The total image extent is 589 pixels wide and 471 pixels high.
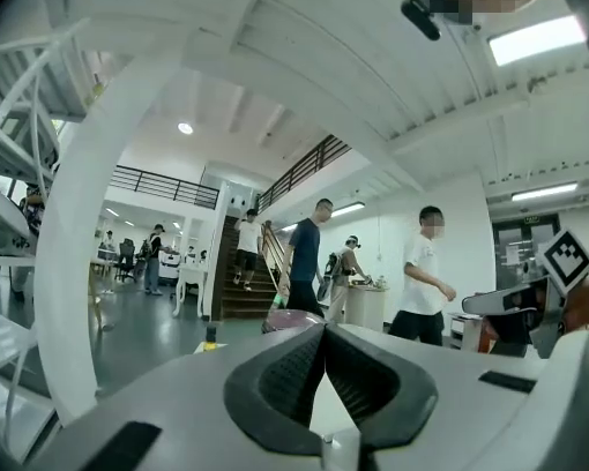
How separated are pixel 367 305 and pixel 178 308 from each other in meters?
2.87

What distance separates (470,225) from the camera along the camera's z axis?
1.77 m

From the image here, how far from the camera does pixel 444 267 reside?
2.03m

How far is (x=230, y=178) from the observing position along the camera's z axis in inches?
304.52

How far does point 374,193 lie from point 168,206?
6.45m

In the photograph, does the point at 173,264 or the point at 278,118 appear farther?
the point at 278,118

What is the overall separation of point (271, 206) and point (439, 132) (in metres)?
4.41

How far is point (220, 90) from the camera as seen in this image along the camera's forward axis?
463.6 centimetres

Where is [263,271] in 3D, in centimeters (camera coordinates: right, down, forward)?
(-75.0, 87.7, 418.1)

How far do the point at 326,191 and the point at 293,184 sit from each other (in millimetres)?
1616

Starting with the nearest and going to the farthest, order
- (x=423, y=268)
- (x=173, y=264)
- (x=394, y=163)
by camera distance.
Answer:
1. (x=423, y=268)
2. (x=394, y=163)
3. (x=173, y=264)

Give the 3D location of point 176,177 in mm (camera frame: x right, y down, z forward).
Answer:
(-4530, -2202, 5975)

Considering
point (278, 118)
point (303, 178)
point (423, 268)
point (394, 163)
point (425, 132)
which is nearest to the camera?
point (423, 268)

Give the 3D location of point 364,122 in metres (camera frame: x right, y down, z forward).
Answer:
(0.760, -1.305, 1.693)

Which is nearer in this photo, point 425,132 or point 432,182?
point 425,132

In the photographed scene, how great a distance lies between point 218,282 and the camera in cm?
259.1

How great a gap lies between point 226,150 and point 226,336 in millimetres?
7082

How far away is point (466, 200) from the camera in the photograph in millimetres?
1861

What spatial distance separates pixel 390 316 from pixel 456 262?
147.6 centimetres

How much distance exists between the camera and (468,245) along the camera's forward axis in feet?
5.78

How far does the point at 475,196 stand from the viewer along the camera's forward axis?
5.695ft

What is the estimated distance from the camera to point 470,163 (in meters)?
1.69

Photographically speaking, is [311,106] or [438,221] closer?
[438,221]
